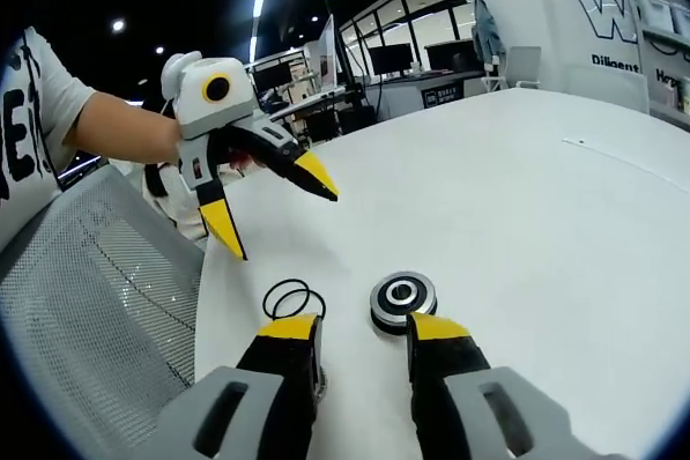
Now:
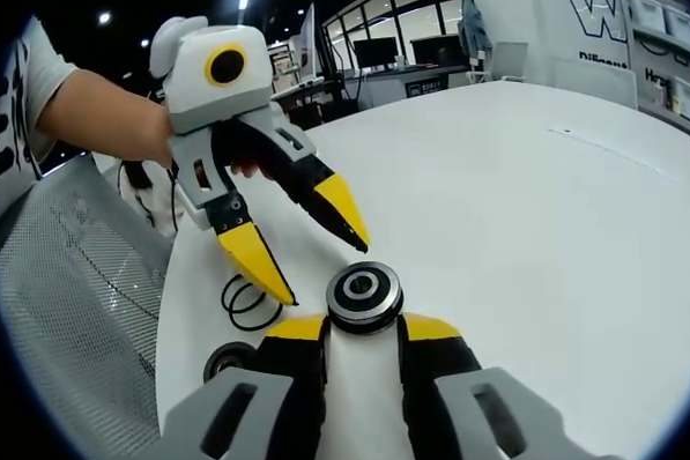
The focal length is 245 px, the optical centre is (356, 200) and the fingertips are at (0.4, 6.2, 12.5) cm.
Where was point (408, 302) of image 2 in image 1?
[439, 307]
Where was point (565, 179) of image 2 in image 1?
[577, 192]
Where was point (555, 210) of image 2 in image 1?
[567, 222]
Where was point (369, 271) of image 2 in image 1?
[407, 280]
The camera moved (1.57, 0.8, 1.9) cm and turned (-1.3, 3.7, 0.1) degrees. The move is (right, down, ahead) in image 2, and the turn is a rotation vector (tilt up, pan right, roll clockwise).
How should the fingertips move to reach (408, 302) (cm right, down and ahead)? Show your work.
In image 1: (439, 307)
Lens distortion: too large to triangulate
Estimated depth ≈ 13.1 cm
Right of the camera ≈ 3.0 cm
Down from the camera ≈ 5.9 cm
Offset = (right, down, depth) − fingertips = (3.0, 5.9, 13.1) − (0.4, 6.2, 12.5) = (2.6, -0.3, 0.6) cm
Would the fingertips close on that exact spot? maybe
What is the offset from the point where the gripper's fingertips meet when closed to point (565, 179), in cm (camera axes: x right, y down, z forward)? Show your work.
In image 1: (577, 192)
Lens distortion: too large to triangulate
Estimated depth ≈ 18.7 cm
Right of the camera ≈ 22.0 cm
Down from the camera ≈ -2.2 cm
Offset = (right, down, depth) − fingertips = (22.0, -2.2, 18.7) − (0.4, 6.2, 12.5) = (21.6, -8.4, 6.2) cm
Would the fingertips close on that exact spot? no
